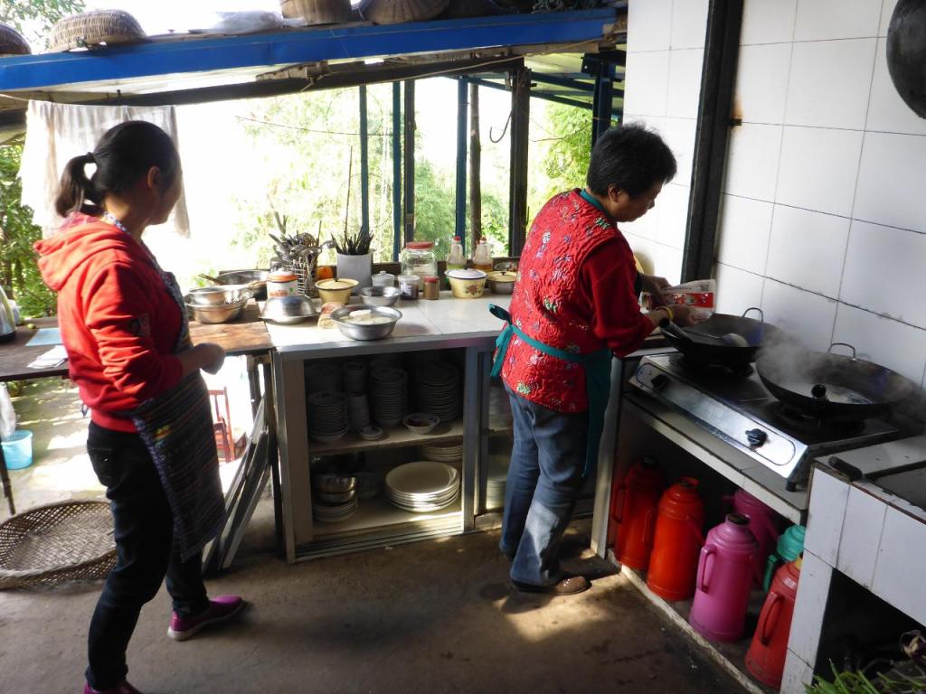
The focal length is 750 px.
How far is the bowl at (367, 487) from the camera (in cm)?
292.5
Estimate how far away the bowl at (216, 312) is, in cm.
280.0
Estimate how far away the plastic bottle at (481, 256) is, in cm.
329.0
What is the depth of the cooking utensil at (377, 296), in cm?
304.6
